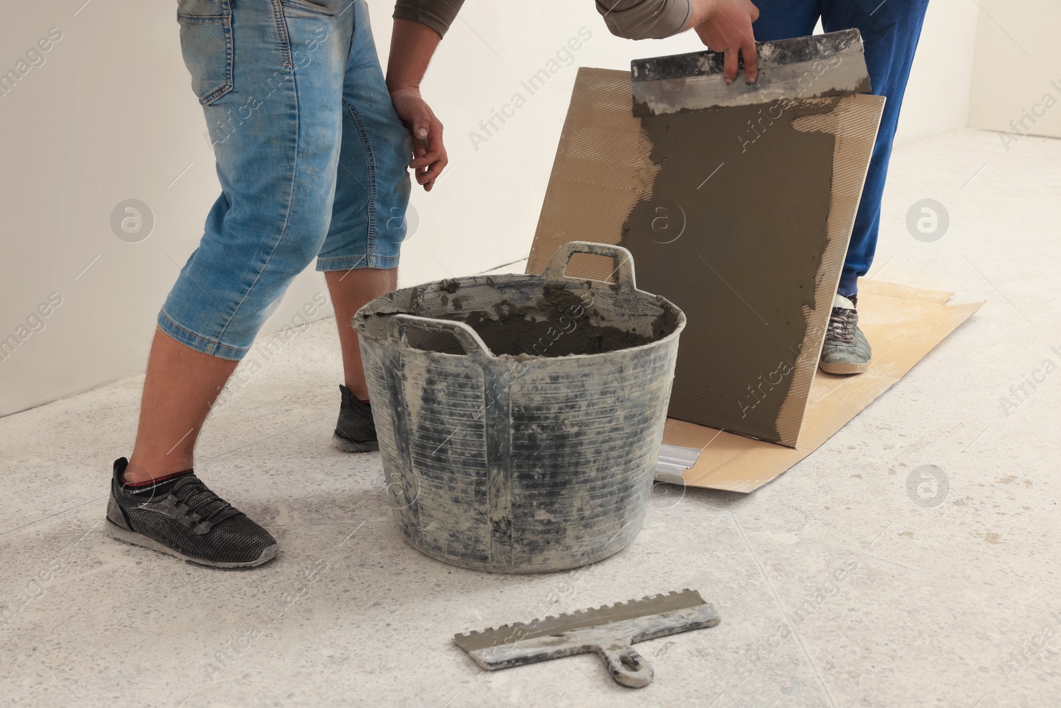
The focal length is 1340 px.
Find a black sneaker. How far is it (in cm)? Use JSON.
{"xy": [185, 521], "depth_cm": 182.6}
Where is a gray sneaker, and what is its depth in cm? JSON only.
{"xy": [845, 340], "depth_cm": 241.5}
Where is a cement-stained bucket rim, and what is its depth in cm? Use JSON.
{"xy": [500, 279], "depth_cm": 195.9}
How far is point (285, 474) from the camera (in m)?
2.087
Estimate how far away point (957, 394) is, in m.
2.305
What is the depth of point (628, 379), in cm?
170.5
